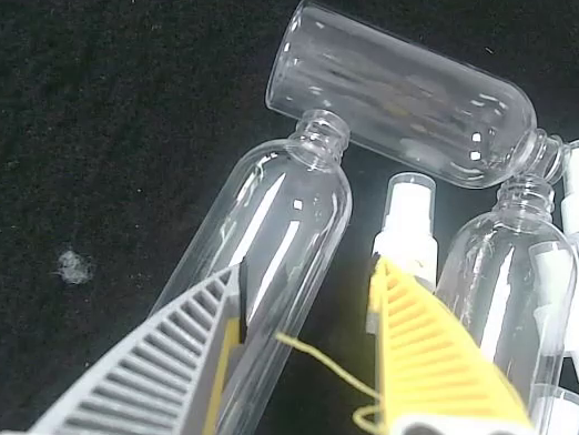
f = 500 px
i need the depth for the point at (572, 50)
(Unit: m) 0.234 m
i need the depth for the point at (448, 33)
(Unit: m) 0.228 m
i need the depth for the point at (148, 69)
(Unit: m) 0.201 m
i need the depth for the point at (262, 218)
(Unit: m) 0.152 m
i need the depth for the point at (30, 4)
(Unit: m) 0.204 m
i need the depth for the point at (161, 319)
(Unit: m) 0.105 m
